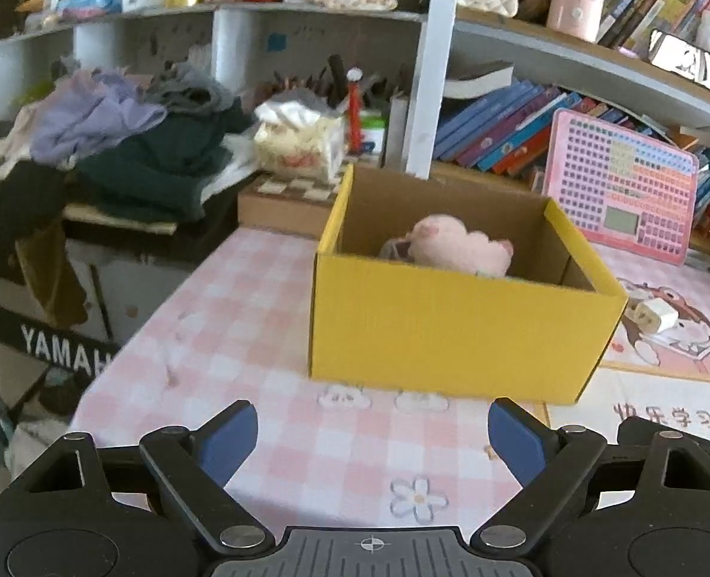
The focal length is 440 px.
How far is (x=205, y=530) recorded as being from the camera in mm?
60

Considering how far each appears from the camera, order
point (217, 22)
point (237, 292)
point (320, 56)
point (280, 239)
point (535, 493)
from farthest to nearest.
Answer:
point (320, 56) > point (217, 22) > point (280, 239) > point (237, 292) > point (535, 493)

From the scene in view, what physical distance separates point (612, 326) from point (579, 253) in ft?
0.324

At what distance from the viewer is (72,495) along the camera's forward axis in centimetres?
6.3

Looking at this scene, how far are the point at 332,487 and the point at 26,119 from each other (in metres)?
0.800

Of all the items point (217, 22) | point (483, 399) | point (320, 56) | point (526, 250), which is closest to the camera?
point (483, 399)

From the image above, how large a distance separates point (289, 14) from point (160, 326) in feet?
2.741

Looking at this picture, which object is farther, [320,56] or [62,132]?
[320,56]

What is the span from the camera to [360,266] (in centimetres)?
29.9

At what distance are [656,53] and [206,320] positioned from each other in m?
0.799

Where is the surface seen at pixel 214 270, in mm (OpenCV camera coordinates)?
(-159, -21, 486)

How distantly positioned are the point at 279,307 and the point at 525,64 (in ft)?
2.486

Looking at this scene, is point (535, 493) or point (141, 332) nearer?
point (535, 493)

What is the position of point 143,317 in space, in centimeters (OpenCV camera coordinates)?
(-59.6, 7.8, 115.4)

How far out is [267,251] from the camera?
534mm

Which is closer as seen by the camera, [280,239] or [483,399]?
[483,399]

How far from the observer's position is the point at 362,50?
35.29 inches

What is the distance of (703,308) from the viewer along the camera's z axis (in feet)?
1.796

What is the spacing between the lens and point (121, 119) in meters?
0.569

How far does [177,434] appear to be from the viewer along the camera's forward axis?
0.318 ft

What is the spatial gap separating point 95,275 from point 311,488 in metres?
1.087

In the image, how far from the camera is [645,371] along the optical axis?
1.330ft

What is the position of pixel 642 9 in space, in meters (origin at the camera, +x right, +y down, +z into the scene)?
(0.507, -0.508, 0.557)
